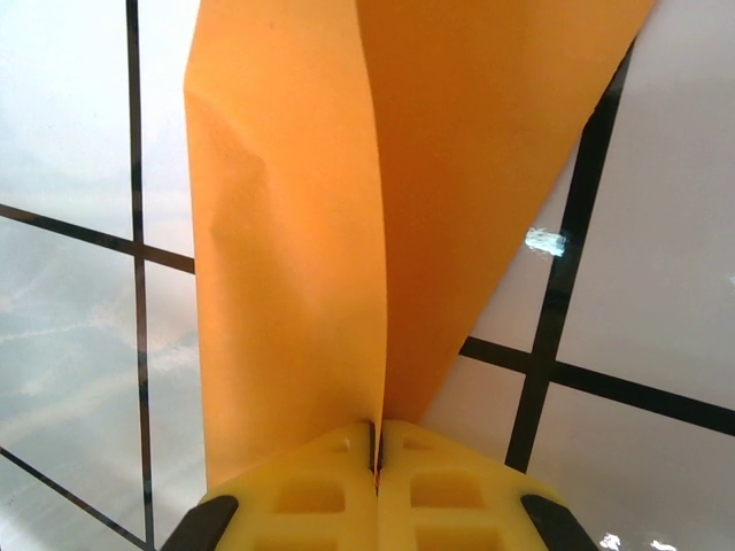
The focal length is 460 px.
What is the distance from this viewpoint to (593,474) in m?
0.077

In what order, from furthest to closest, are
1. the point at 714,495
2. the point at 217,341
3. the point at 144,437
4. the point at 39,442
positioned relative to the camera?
the point at 39,442, the point at 144,437, the point at 217,341, the point at 714,495

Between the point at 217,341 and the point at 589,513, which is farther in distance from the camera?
the point at 217,341

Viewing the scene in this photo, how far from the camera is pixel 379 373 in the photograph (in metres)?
0.086

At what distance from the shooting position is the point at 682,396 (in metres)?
0.068

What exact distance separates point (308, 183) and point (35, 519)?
0.192 meters

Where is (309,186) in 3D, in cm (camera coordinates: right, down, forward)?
(-1.1, -1.7, 8.3)

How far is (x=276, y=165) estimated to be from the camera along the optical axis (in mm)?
85

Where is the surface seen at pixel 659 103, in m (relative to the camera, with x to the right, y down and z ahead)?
(0.040, -0.024, 0.062)

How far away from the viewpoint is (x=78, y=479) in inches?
6.18

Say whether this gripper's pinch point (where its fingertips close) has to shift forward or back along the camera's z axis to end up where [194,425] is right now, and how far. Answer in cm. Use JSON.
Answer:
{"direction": "forward", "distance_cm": 2.9}

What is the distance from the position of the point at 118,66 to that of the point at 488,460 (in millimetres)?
117

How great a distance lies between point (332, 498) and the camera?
7.0 centimetres

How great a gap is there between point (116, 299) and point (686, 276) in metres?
0.131

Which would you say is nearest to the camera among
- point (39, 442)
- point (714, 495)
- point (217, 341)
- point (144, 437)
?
point (714, 495)

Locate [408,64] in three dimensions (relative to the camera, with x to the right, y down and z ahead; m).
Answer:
(0.006, -0.034, 0.070)

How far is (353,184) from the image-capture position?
79 mm

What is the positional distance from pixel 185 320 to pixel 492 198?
0.269 feet

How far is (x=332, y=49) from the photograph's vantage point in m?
0.074

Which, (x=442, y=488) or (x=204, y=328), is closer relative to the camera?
(x=442, y=488)

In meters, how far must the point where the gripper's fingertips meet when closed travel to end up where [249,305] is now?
0.040

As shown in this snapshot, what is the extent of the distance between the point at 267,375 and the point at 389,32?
0.229ft

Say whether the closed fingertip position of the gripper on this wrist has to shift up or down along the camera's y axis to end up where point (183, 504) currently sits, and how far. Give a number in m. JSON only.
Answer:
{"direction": "down", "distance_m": 0.031}

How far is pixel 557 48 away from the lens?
0.063m

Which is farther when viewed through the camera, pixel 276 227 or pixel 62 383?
pixel 62 383

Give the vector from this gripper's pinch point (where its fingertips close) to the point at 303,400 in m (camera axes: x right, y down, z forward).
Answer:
(-0.015, -0.009, 0.002)
